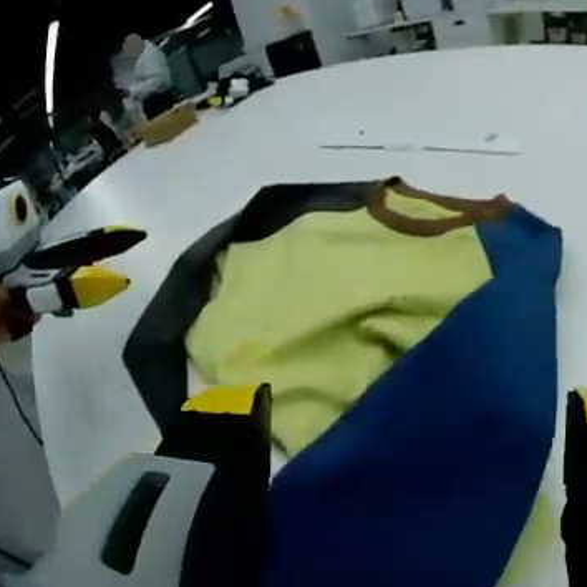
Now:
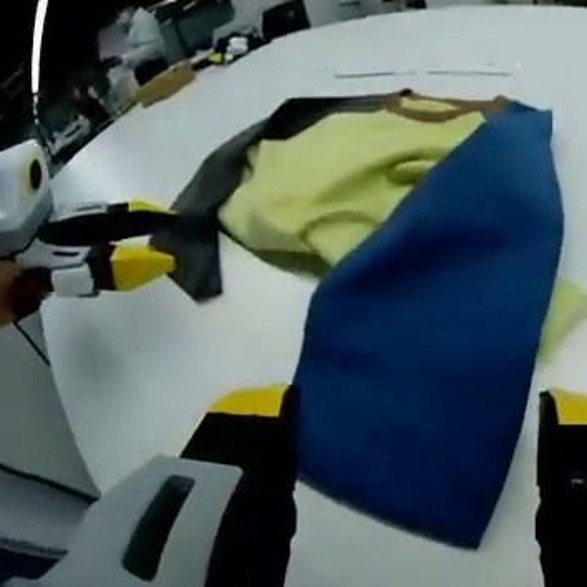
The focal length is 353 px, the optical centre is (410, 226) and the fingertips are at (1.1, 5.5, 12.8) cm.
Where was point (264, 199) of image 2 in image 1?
[222, 344]
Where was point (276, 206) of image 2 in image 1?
[232, 358]
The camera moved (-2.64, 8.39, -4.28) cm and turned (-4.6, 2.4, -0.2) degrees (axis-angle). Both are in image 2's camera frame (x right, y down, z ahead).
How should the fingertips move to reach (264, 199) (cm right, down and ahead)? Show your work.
In image 1: (222, 344)
Lens distortion: too large to triangulate
Estimated depth ≈ 24.8 cm
Right of the camera ≈ -10.9 cm
Down from the camera ≈ -2.0 cm
From the fingertips = (right, down, depth) - fingertips = (-10.9, -2.0, 24.8) - (1.1, 5.5, 12.8) = (-12.0, -7.5, 12.0) cm
Is that point where the fingertips would close? no
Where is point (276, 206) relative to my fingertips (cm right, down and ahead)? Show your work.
In image 1: (232, 358)
Lens distortion: too large to triangulate
Estimated depth ≈ 23.6 cm
Right of the camera ≈ -9.5 cm
Down from the camera ≈ -1.4 cm
From the fingertips = (right, down, depth) - fingertips = (-9.5, -1.4, 23.6) - (1.1, 5.5, 12.8) = (-10.6, -6.9, 10.8) cm
Is that point where the fingertips would close? no
